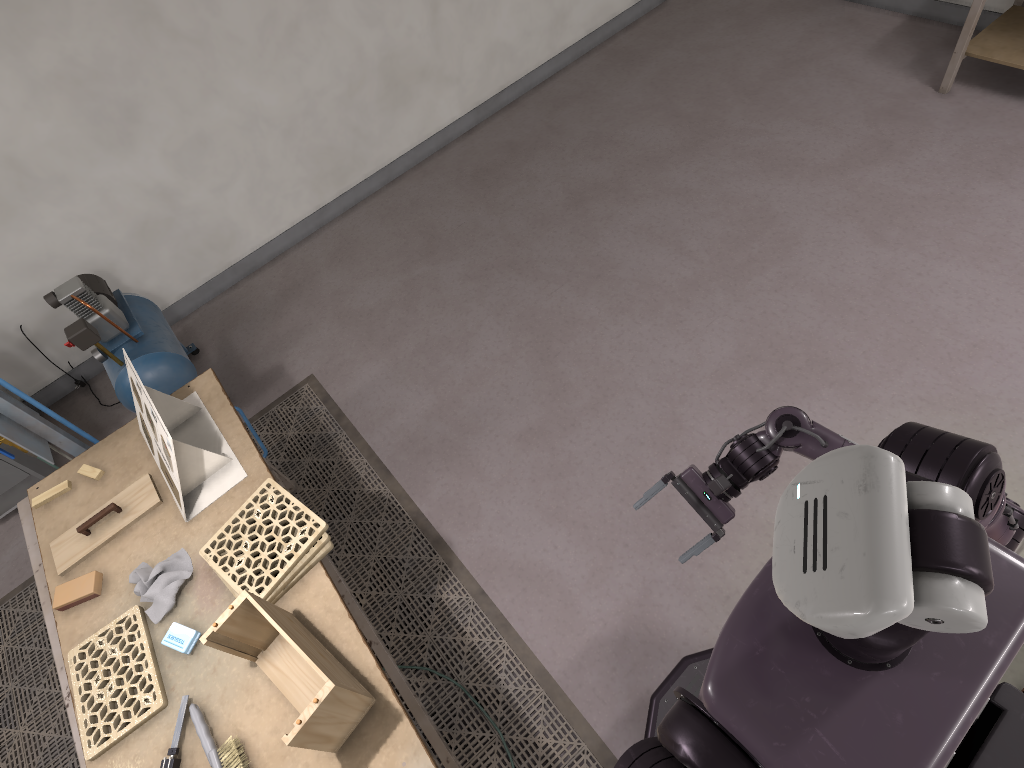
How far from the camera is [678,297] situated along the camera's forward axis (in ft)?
8.68

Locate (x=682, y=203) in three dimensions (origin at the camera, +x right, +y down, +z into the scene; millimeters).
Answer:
(851, -901, 2979)

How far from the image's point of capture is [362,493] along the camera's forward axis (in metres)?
2.40

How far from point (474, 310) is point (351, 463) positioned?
918 millimetres

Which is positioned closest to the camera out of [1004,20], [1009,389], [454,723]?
[454,723]

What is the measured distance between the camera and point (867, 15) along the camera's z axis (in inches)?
140.30

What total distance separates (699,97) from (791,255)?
1.36 m

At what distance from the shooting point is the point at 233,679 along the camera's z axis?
1.34 metres

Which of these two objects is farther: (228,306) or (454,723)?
(228,306)

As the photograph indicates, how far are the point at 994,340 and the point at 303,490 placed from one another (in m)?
2.73

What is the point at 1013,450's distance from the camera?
1.98 m

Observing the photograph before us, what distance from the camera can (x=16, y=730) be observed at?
7.013 ft

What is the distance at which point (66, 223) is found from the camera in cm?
269.8

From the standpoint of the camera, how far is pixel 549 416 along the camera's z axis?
7.984ft

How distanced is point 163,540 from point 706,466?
1.74 m

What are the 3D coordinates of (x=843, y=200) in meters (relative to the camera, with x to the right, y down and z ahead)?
(1.537, -0.851, 2.768)

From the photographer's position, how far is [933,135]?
288.6 centimetres

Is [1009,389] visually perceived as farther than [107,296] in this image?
No

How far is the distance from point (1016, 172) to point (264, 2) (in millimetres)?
3447

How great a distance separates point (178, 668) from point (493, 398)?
147.9cm

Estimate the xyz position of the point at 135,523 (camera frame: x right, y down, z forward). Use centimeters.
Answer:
(-103.3, 38.3, 163.8)

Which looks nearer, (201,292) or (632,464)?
(632,464)

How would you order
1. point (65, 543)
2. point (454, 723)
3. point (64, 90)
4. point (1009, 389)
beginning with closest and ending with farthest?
1. point (65, 543)
2. point (454, 723)
3. point (1009, 389)
4. point (64, 90)
